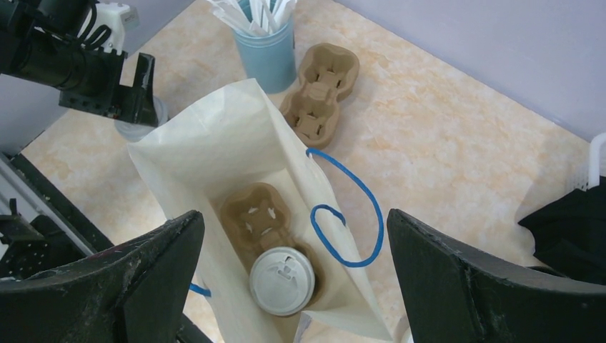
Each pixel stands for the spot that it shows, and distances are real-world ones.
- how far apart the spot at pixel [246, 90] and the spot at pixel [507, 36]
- The actual distance between the spot at pixel [246, 90] and the spot at pixel [507, 36] is close to 498 millimetres.
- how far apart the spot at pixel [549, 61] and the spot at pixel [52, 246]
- The actual distance between the spot at pixel [549, 61] and the spot at pixel [52, 246] is close to 893 millimetres.
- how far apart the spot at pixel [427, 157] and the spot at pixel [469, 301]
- The actual distance between the spot at pixel [427, 157] and the spot at pixel [469, 301] is close to 550 millimetres.
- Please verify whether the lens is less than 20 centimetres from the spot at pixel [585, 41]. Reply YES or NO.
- NO
